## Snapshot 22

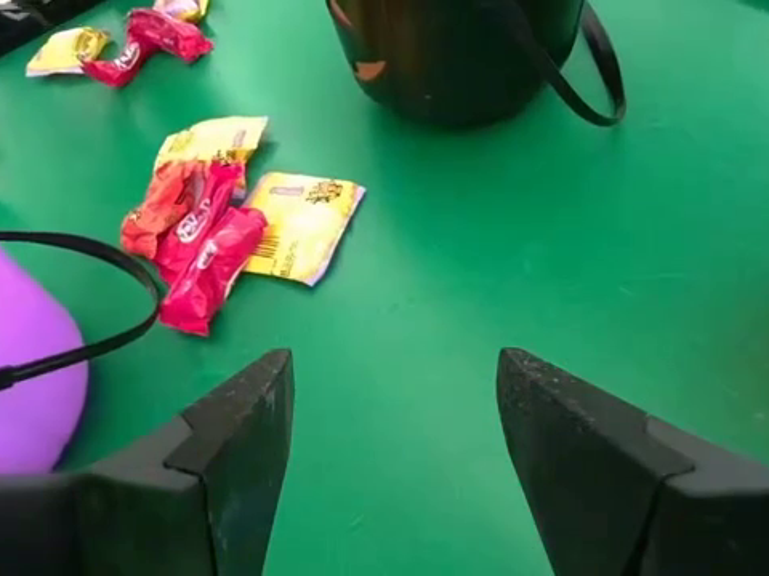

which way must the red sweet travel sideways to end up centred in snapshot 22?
right

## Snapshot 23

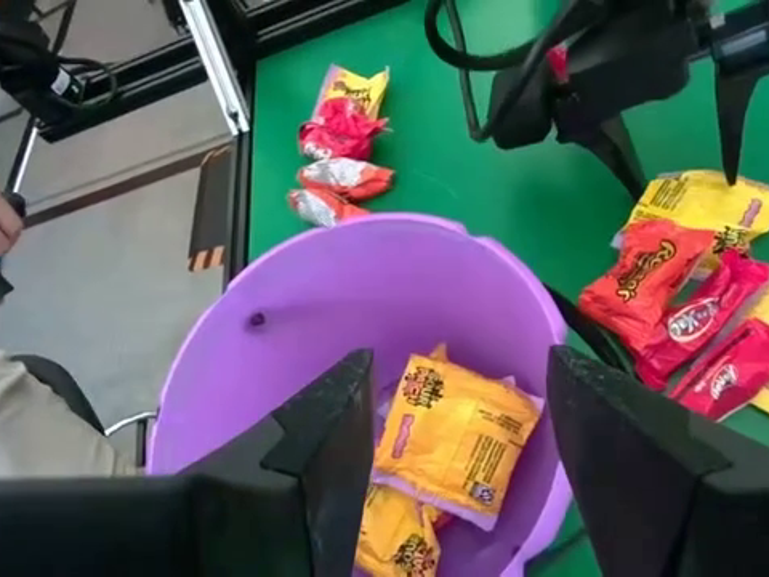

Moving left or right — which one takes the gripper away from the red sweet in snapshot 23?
left

